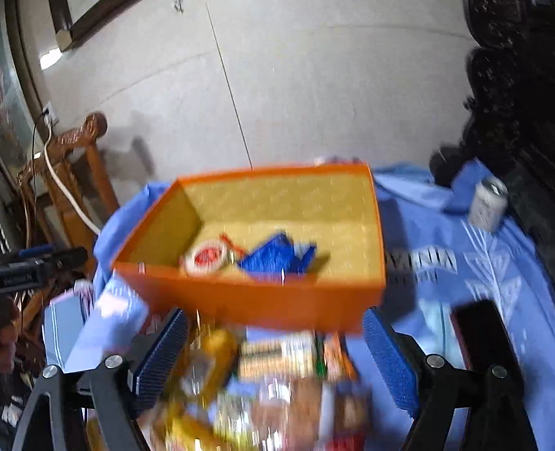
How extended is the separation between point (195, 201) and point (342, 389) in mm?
400

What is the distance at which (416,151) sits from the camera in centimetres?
45.0

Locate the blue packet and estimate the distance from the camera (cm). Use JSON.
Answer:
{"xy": [275, 256], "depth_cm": 35.1}

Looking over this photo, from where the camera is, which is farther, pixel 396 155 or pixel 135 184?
pixel 135 184

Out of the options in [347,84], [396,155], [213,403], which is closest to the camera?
[213,403]

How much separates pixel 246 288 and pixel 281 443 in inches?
5.97

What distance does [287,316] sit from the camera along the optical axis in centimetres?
25.7

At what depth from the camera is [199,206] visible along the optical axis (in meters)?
0.47

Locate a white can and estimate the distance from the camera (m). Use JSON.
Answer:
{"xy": [487, 205], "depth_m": 0.301}

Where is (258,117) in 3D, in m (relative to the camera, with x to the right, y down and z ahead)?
(-0.039, -0.222, 0.484)

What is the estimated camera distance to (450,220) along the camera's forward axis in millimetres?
350

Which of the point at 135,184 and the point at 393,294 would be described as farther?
the point at 135,184

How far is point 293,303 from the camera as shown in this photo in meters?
0.24

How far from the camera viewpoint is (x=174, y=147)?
1.857ft

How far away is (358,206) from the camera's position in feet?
1.30

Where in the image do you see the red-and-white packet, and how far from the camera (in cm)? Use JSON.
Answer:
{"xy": [209, 258], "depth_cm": 40.0}

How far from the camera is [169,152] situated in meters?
0.58

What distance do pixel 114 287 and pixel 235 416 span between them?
362 mm

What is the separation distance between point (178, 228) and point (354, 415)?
39.9cm

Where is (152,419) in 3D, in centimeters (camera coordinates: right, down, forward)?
(-14.0, 21.3, 19.1)
